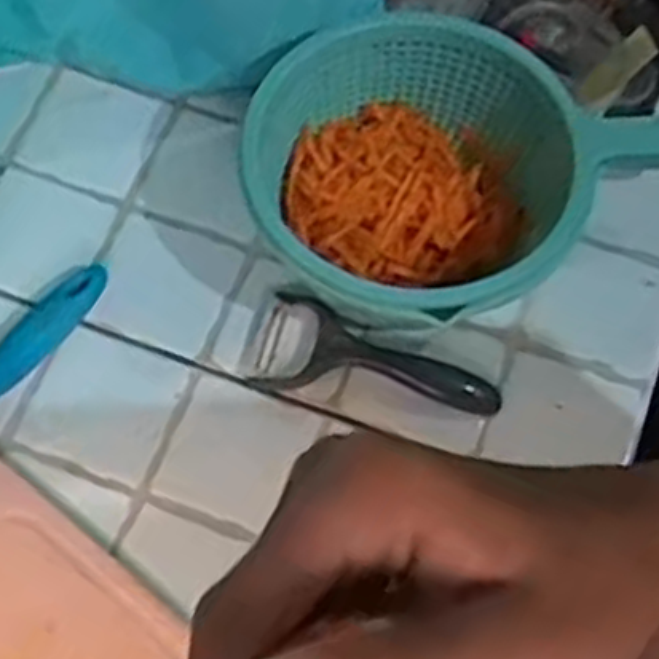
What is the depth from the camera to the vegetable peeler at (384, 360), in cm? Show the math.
Edges: (265, 335), (496, 412)
Real span across the view ≈ 13.9 cm
Span in the image = √((496 − 265)² + (412 − 335)²) = 243 px
Focal length ≈ 1090 px
Depth = focal length × real span / span in the image = 1090 × 13.9 / 243 = 62.3 cm
